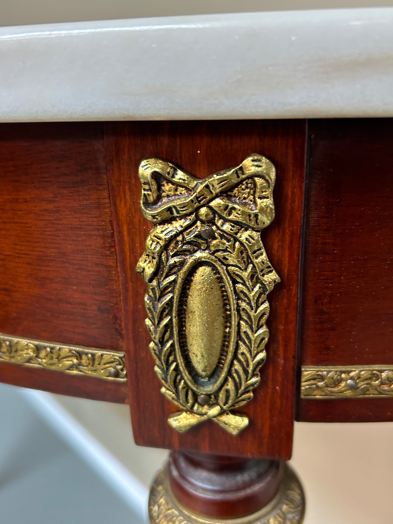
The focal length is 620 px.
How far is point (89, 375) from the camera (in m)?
0.196
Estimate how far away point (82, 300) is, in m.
0.184
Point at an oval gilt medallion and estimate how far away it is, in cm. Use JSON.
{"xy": [204, 321], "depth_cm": 16.6}
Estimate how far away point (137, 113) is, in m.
0.143
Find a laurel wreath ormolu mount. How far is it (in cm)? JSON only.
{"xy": [208, 286], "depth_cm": 16.3}
